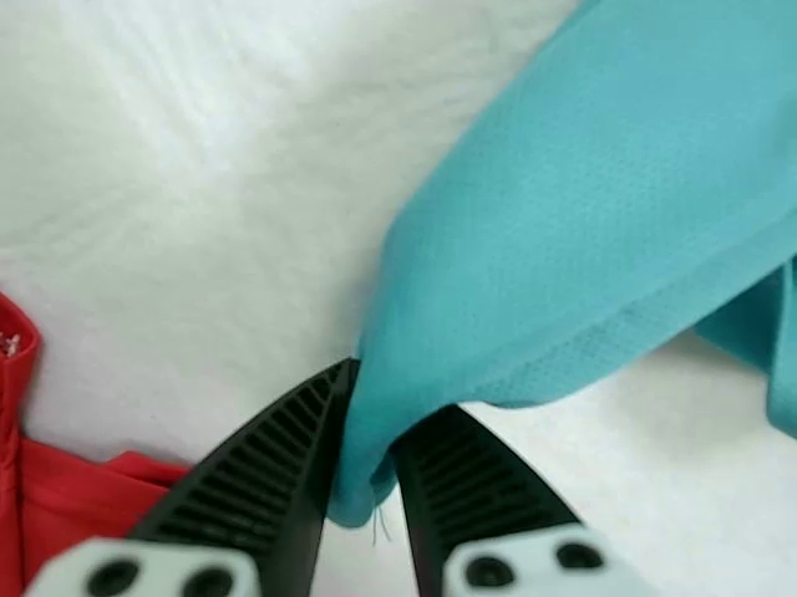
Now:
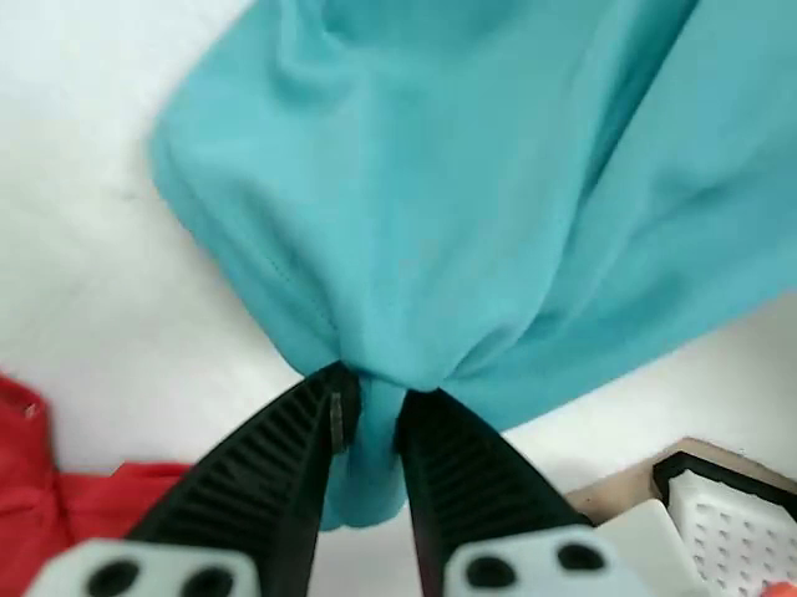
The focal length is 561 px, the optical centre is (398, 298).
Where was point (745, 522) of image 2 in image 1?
out of view
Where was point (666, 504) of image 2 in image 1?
out of view
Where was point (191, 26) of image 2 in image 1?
out of view
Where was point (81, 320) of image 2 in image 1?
[133, 237]
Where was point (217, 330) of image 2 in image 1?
[328, 310]
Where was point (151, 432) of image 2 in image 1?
[179, 419]
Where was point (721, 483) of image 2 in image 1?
out of view
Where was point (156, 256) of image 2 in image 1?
[281, 181]
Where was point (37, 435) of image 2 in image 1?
[14, 383]
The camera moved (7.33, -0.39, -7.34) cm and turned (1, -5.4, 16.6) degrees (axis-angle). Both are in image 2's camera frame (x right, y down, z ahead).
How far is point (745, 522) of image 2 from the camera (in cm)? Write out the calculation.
Same point in image 1: out of view, so can't triangulate
Depth by eye ~ 22.9 cm
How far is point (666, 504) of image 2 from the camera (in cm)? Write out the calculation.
Same point in image 1: out of view, so can't triangulate
Depth by eye ~ 24.4 cm
